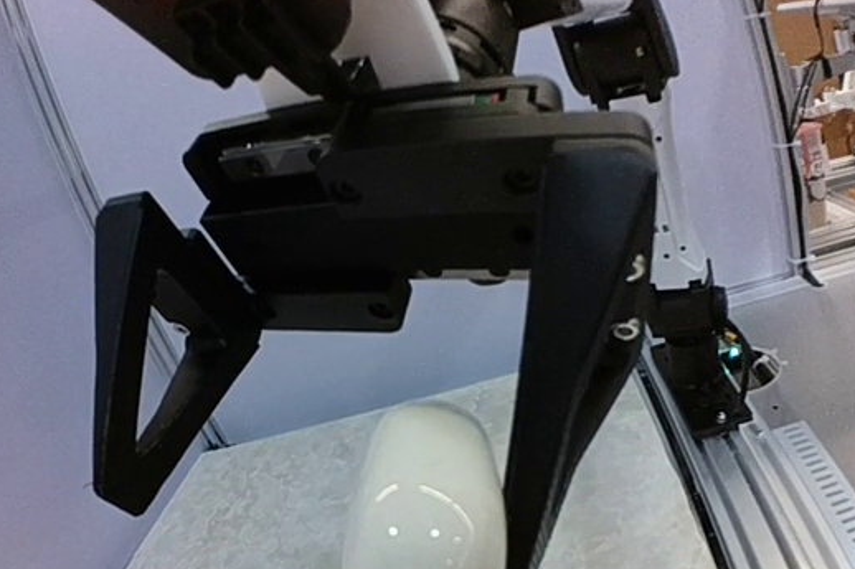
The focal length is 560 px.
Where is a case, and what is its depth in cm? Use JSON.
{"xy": [421, 561], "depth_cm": 6.4}
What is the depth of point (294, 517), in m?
0.66
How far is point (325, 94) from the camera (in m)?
0.11
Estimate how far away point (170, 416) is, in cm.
14.0
